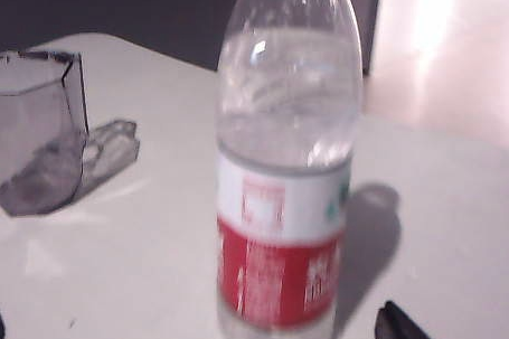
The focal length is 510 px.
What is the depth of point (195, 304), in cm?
30.7
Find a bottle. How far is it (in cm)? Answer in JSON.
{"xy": [290, 60], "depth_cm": 19.4}
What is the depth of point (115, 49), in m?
0.693
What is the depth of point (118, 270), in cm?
33.3
